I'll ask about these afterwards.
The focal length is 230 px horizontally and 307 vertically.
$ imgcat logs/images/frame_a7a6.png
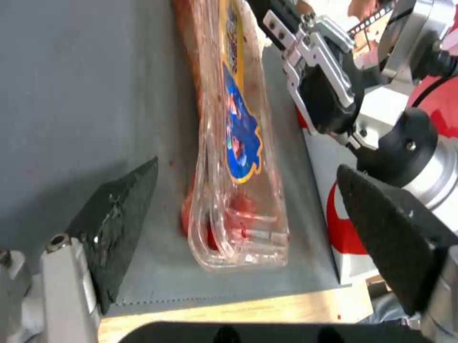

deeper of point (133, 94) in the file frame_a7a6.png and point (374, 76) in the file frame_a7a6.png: Point (374, 76) in the file frame_a7a6.png.
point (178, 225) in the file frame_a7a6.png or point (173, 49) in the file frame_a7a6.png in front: Point (178, 225) in the file frame_a7a6.png.
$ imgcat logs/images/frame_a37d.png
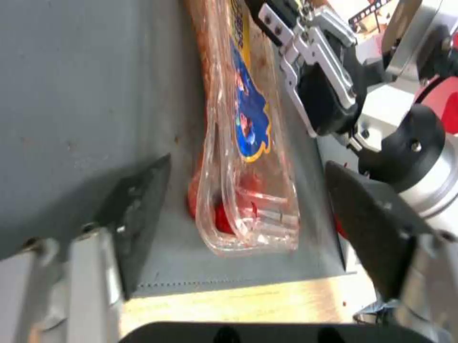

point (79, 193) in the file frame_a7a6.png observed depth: 10.5 cm.
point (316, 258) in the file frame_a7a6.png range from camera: 34.5 cm.
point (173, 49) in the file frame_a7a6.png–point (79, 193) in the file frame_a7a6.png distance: 12.0 cm.
